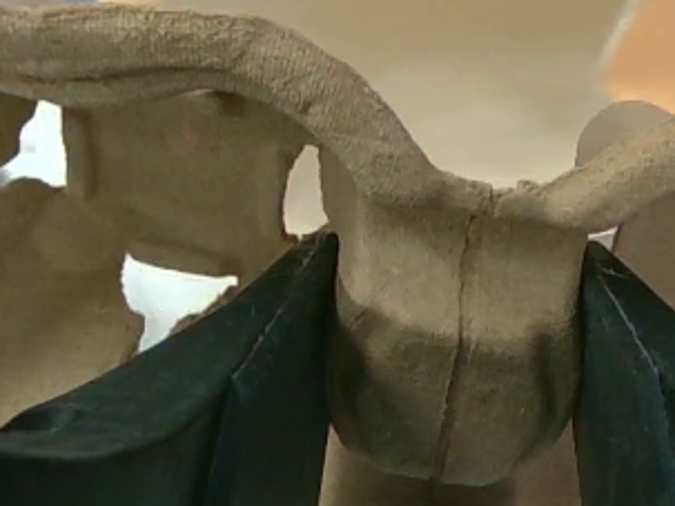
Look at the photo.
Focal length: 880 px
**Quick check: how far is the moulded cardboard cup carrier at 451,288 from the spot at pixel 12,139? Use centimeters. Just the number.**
8.4

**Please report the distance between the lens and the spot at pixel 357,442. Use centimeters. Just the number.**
13.2

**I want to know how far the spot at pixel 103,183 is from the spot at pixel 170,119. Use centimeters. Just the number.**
2.1

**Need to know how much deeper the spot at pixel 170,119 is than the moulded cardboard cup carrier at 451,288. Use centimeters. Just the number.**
3.6

